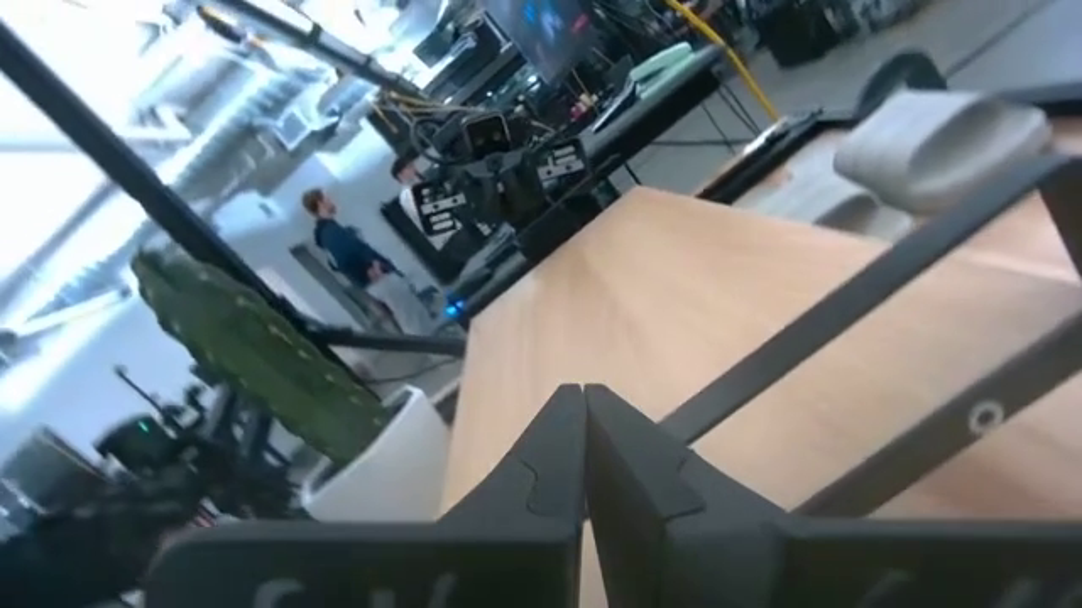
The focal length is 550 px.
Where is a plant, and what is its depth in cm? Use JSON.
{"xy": [254, 345], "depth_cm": 44.1}
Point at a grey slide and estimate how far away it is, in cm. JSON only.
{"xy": [939, 139], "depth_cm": 41.5}
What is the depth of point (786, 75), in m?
5.032
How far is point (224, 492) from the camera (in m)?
0.848
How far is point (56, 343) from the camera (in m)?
3.759
